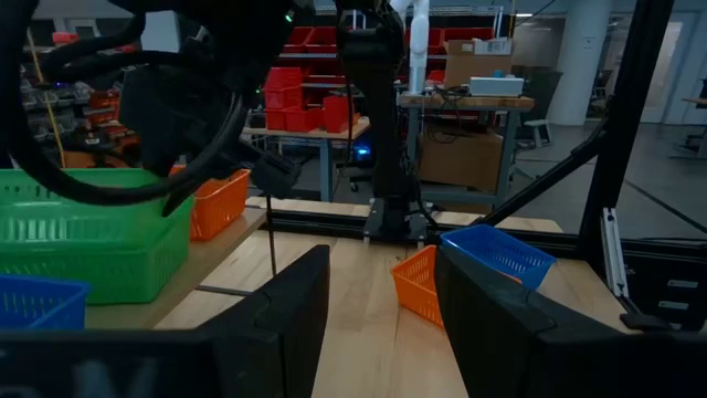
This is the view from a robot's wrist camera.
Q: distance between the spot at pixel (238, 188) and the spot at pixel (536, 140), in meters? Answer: About 3.63 metres, straight-line.
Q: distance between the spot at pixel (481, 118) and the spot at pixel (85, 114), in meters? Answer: About 3.93 metres, straight-line.
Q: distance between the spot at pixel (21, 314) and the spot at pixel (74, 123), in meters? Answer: About 4.42 metres, straight-line.
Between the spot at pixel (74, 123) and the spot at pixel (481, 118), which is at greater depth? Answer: The spot at pixel (74, 123), it's more distant.
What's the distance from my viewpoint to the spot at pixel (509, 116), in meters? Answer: Maybe 2.38 metres.
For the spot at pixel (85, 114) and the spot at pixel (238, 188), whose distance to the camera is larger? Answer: I'd go with the spot at pixel (85, 114).
